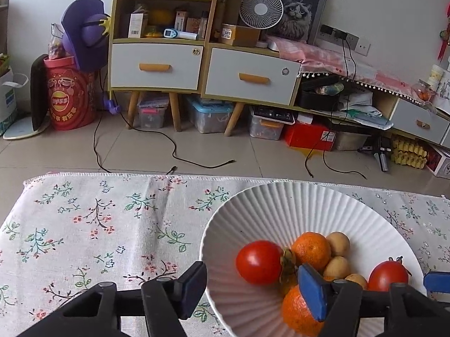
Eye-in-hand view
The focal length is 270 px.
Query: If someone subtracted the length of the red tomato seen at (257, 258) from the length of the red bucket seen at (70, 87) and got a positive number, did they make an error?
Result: no
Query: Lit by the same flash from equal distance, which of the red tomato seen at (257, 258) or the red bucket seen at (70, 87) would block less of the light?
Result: the red tomato
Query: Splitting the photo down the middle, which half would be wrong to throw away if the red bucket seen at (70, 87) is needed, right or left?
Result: left
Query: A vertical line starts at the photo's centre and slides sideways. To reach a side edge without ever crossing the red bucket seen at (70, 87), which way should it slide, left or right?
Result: right
